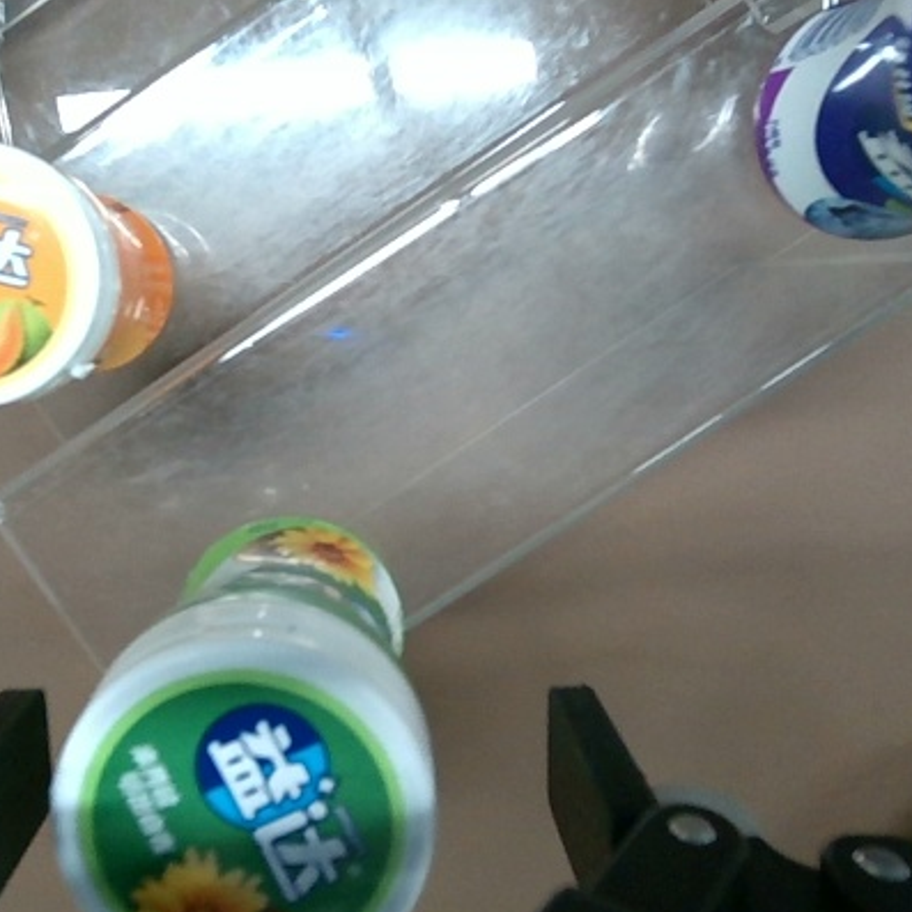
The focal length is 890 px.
Measured from the fingertips, the green gum at (244, 786) is 1.3 in away.
